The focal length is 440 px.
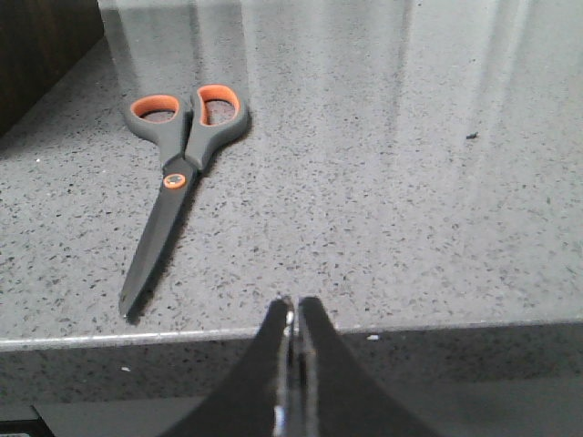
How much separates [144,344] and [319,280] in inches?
2.74

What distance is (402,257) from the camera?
0.19 metres

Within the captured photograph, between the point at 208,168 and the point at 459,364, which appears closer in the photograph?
the point at 459,364

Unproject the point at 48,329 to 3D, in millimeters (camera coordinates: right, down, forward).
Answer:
(-91, 44, 165)

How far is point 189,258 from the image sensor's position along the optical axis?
19.3cm

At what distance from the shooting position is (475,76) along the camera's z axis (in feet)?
1.13

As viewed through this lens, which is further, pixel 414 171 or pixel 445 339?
pixel 414 171

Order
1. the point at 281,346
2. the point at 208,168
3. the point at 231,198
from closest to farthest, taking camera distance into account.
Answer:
the point at 281,346, the point at 231,198, the point at 208,168

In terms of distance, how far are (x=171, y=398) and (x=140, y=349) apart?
1.14 inches

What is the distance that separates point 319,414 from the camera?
66 mm

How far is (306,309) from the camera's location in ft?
0.35

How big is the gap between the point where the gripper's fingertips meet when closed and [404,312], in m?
0.06

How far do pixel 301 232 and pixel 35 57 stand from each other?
9.87 inches

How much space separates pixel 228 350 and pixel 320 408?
0.10 metres

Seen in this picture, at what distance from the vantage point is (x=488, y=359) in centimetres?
17.0

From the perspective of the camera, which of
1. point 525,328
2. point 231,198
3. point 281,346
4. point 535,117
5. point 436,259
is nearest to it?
point 281,346

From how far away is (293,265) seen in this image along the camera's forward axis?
0.19 meters

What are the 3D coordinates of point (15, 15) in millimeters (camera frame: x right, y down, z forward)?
(-184, -128, 296)

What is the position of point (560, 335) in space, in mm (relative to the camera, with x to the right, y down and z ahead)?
(97, 46, 165)

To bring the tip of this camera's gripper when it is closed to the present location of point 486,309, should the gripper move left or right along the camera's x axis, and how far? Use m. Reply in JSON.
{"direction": "right", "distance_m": 0.071}

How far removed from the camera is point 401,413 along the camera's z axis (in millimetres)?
67

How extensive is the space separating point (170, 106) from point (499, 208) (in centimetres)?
21.5

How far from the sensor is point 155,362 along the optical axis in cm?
16.6

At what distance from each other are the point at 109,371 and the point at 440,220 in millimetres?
153

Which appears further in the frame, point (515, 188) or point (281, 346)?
point (515, 188)

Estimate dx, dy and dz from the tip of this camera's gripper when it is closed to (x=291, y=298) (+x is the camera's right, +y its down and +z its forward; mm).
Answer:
(-2, 3, 56)

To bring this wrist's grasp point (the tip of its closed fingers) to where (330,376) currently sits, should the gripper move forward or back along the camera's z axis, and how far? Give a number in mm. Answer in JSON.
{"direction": "back", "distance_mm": 39}
